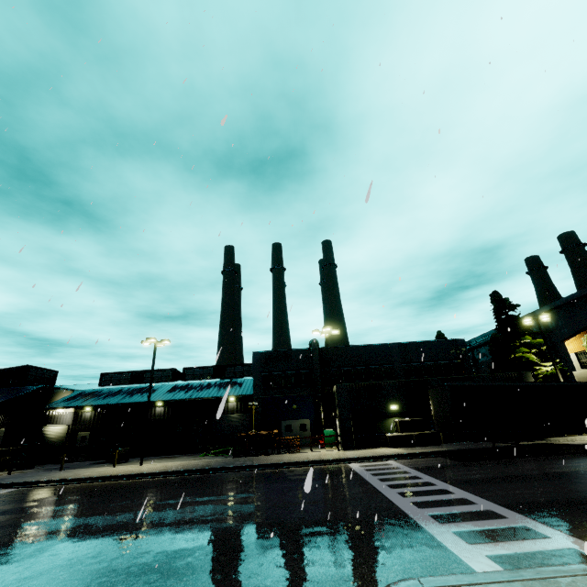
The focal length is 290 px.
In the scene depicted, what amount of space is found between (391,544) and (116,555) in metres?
6.70

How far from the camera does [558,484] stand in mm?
10695

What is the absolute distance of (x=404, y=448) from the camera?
21625 mm

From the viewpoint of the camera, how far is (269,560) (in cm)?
644

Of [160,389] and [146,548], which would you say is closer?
[146,548]

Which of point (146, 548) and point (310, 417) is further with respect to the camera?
point (310, 417)

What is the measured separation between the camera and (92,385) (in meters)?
46.2

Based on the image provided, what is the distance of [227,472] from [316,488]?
26.6ft

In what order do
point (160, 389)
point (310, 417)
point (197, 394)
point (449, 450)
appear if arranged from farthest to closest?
point (160, 389)
point (197, 394)
point (310, 417)
point (449, 450)

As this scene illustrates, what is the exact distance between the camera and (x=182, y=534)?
8.40m

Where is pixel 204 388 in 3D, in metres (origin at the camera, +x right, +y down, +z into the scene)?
(-11.24, 11.93, 36.88)

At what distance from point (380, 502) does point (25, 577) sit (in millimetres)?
9659

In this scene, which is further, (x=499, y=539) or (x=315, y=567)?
(x=499, y=539)

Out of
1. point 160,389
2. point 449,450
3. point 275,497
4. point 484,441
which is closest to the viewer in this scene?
point 275,497

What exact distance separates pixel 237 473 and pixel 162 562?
12.0 m

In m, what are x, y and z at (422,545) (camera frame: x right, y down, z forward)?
(2.93, 5.72, 6.67)

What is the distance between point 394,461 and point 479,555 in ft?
43.4

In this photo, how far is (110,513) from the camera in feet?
36.4

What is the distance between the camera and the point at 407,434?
74.1 ft

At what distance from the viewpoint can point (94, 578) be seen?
621 cm

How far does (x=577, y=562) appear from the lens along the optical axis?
5.52m

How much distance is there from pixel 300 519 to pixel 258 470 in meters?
10.4

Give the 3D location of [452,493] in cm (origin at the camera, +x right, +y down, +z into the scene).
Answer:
(568, 715, 1048)
